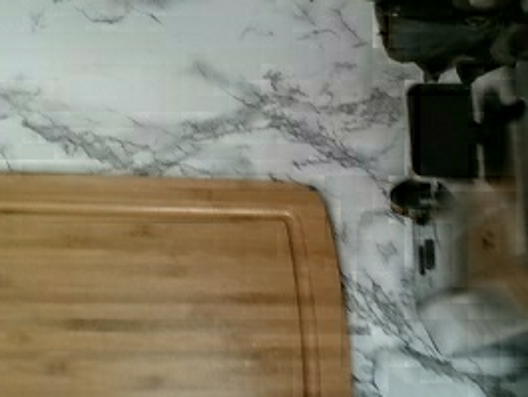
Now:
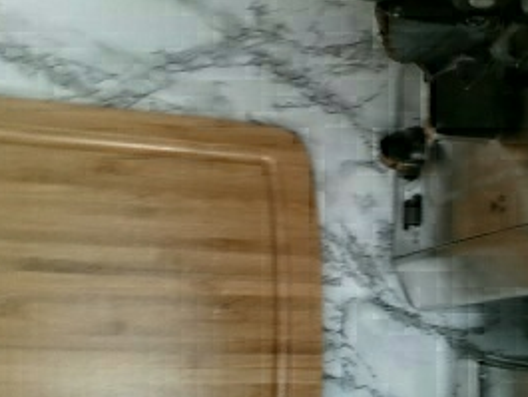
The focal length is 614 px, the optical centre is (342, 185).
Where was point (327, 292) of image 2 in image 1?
[356, 341]
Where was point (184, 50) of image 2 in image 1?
[208, 120]
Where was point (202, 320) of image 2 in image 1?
[232, 371]
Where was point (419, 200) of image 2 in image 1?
[431, 245]
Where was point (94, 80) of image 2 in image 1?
[129, 153]
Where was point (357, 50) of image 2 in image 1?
[369, 107]
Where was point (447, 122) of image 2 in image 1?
[428, 166]
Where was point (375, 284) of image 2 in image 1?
[403, 332]
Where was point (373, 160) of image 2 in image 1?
[389, 209]
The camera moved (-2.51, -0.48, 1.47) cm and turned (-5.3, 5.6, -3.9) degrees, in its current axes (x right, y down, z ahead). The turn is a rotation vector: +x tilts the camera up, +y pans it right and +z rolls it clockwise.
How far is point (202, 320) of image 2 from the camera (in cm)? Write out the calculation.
Match in image 1: (232, 371)
Lens distortion: small
With the camera's turn undone = (232, 371) rotated by (5.3, -5.6, 3.9) degrees = (161, 304)
Disparity in x = 161 − 202 = -41 px
Pixels from centre = 161 − 342 = -181 px
Depth = (focal length × move right − pixels from centre × move ahead) / disparity = (614 × (-2.51) − (-181) × 1.47) / (-41) = (-1541.14 − (-266.07)) / (-41) = -1275.07 / (-41) = 31.1 cm
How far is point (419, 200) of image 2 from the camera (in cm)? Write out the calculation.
Match in image 1: (431, 245)
Lens distortion: small
With the camera's turn undone = (431, 245) rotated by (5.3, -5.6, 3.9) degrees = (368, 192)
Disparity in x = 368 − 419 = -51 px
Pixels from centre = 368 − 342 = 26 px
Depth = (focal length × move right − pixels from centre × move ahead) / disparity = (614 × (-2.51) − 26 × 1.47) / (-51) = (-1541.14 − 38.22) / (-51) = -1579.36 / (-51) = 31.0 cm
